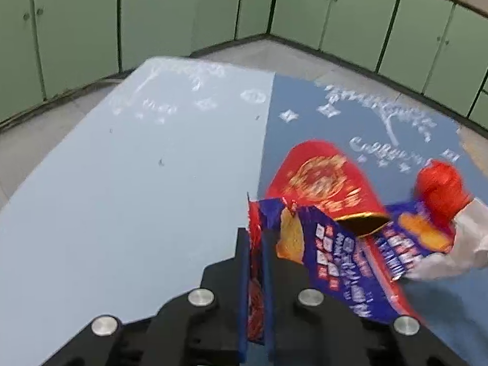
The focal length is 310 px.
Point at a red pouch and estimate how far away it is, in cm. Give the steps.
Location: (323, 186)
Opposite edges: (281, 163), (385, 207)
Apparent size = √((385 − 281)² + (207 − 163)²) = 113 px
Physical size ≈ 9.3 cm
Distance from the camera = focal length × physical size ÷ apparent size = 310 × 9.3 ÷ 113 = 25.5 cm
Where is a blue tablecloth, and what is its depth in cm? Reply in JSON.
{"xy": [101, 210], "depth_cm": 23.1}
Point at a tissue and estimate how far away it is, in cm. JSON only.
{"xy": [478, 235], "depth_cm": 16.1}
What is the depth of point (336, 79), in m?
1.936
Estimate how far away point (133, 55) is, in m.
1.458
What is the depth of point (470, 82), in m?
1.626
